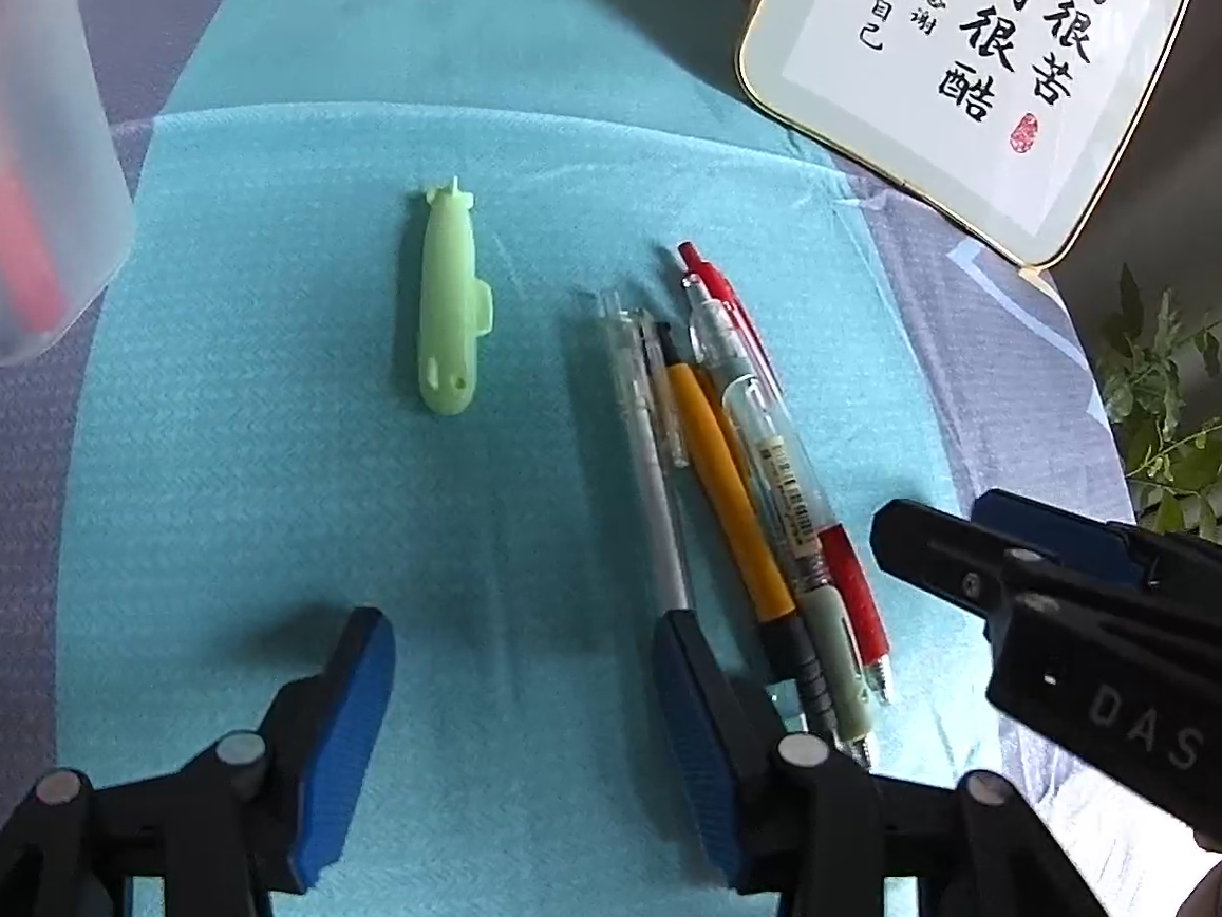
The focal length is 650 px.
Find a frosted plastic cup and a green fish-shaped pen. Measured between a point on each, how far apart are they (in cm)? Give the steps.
Frosted plastic cup: at (12, 203), depth ≈ 9.4 cm
Green fish-shaped pen: at (457, 313), depth ≈ 14.9 cm
Offset across the image ≈ 9.3 cm
Depth offset = 14.9 - 9.4 = 5.5 cm
Distance = √(offset across the image² + depth offset²) = √(9.3² + 5.5²) = 10.8 cm
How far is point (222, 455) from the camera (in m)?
0.13
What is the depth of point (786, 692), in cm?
14.3
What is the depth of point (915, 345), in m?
0.20
